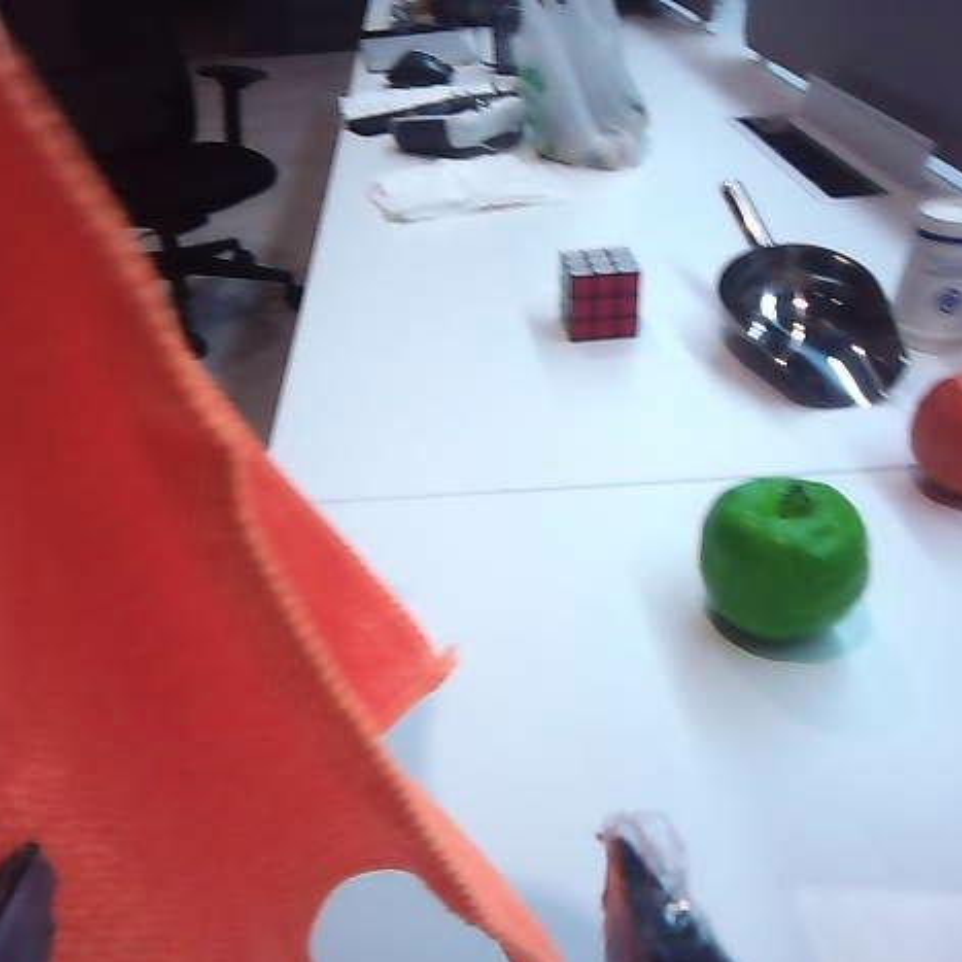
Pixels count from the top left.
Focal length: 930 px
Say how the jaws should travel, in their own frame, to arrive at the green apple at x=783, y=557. Right: 17.0 centimetres, down: 17.2 centimetres, forward: 29.6 centimetres
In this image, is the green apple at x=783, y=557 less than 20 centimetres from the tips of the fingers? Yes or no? No
